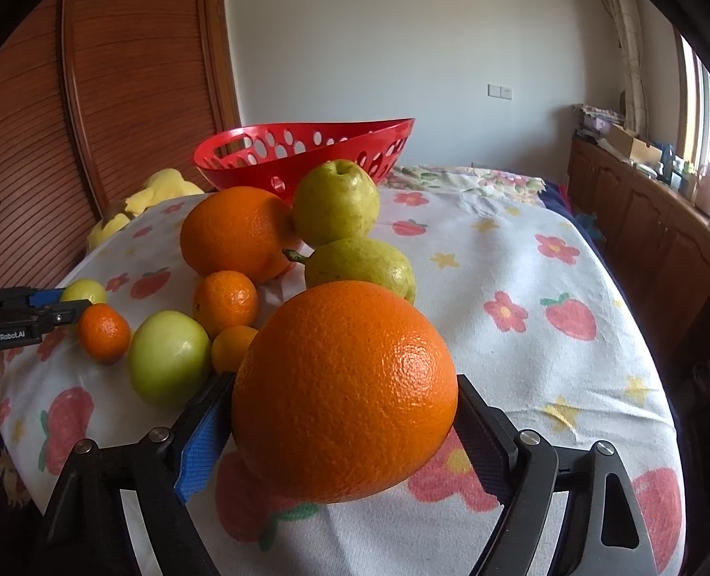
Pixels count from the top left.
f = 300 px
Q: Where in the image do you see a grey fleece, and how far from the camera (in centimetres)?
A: The camera can't see the grey fleece from here.
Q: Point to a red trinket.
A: This photo doesn't show any red trinket.
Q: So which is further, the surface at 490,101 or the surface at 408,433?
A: It's the surface at 490,101.
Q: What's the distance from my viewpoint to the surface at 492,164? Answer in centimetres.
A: It's roughly 182.1cm from the lens.
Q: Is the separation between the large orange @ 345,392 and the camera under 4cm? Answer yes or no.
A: No.
